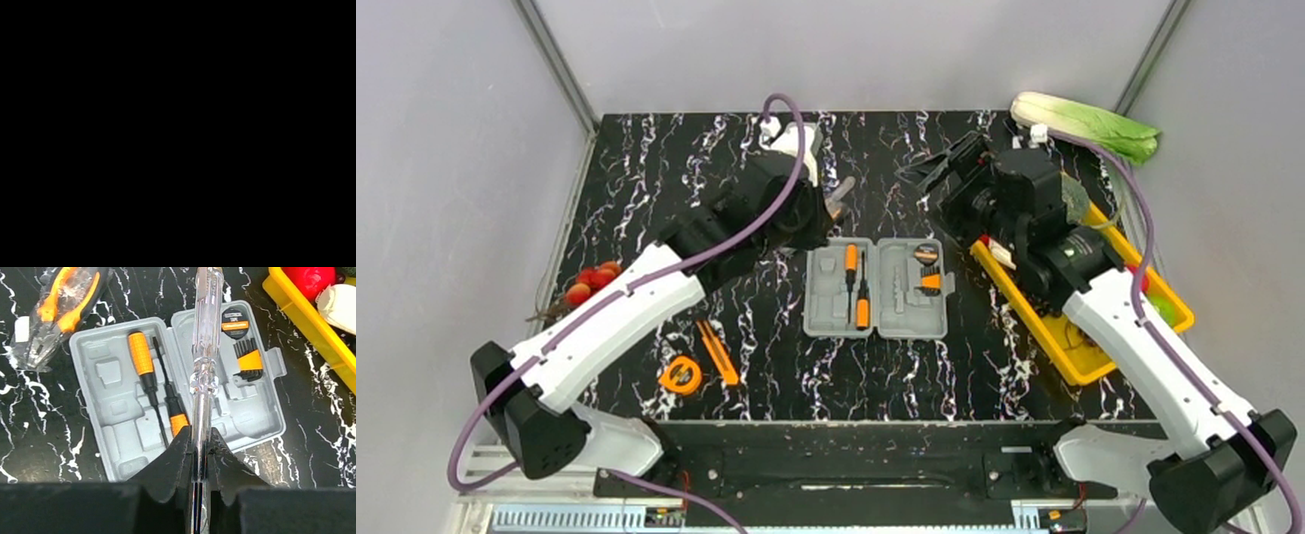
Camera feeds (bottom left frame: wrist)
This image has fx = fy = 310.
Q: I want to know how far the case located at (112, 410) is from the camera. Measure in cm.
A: 39.3
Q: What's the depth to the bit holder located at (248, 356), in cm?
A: 42.7
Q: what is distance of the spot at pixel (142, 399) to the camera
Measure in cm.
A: 39.5
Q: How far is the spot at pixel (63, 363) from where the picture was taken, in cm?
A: 39.1
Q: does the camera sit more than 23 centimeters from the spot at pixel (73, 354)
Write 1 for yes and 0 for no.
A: 1
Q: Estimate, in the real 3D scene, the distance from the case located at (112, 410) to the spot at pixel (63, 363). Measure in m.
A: 0.084
